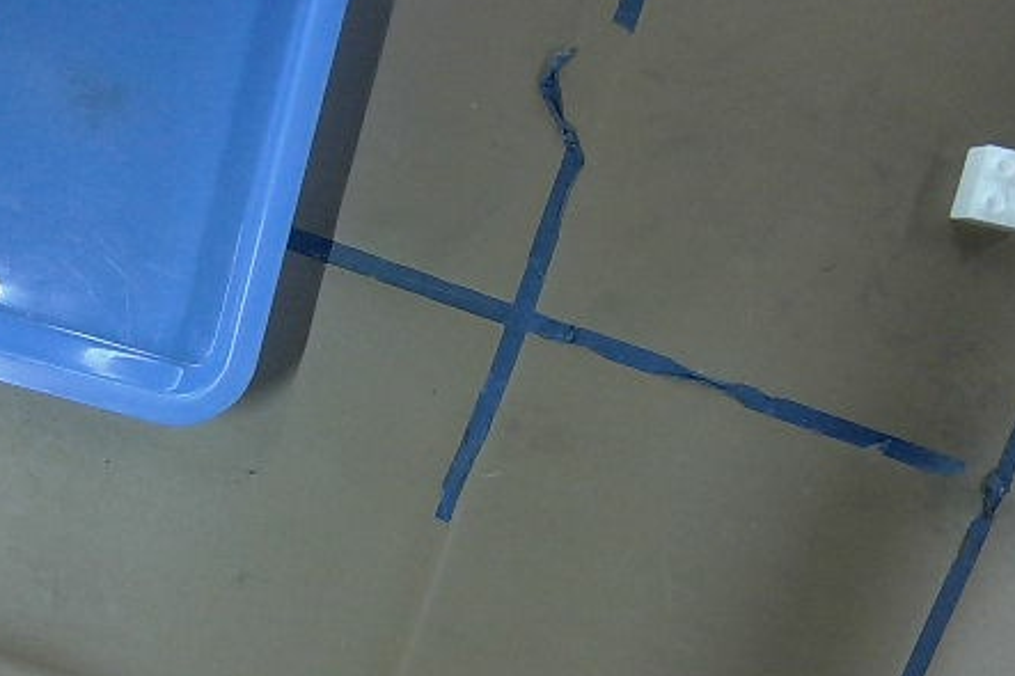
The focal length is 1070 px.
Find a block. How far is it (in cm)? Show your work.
Position in the image: (1004, 191)
Endpoints: (995, 226), (1014, 151)
Apparent size = sqrt((1014 - 995)^2 + (226 - 151)^2) = 77 px
Real size ≈ 3.2 cm
Depth = focal length * real size / apparent size = 1070 * 3.2 / 77 = 44.5 cm
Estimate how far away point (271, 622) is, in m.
0.51
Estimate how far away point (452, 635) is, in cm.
50.8
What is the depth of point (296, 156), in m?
0.45
